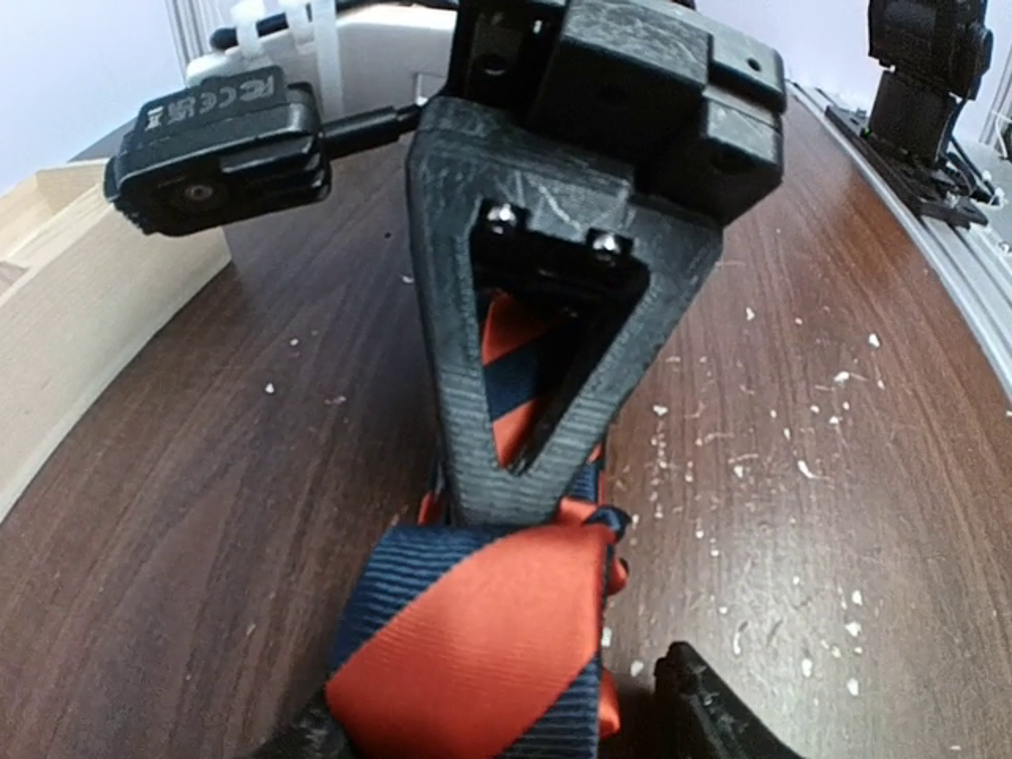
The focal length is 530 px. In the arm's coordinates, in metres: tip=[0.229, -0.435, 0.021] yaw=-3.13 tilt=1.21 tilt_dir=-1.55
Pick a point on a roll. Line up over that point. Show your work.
Roll: pixel (475, 649)
Where the gripper would land: (525, 671)
Error right in the picture ≈ -0.006 m
Error up in the picture ≈ -0.005 m (as if seen from straight overhead; perspective puts the point's pixel above the landing spot)
Picture right, in the arm's axes = (cos(yaw), sin(yaw)) = (cos(-3.13), sin(-3.13)) = (-1.000, -0.012)
Picture up, in the arm's axes = (-sin(yaw), cos(yaw)) = (0.012, -1.000)
Move = error right × picture right + error up × picture up = -0.006 × (-1.000, -0.012) + (-0.005) × (0.012, -1.000) = (0.006, 0.005) m
Goal = tip + move = (0.229, -0.435) + (0.006, 0.005) = (0.235, -0.430) m
Length of the move = √(0.006² + 0.005²) = 0.008 m
Lined up before moving (within 0.02 m)? 0.008 < 0.02, so yes
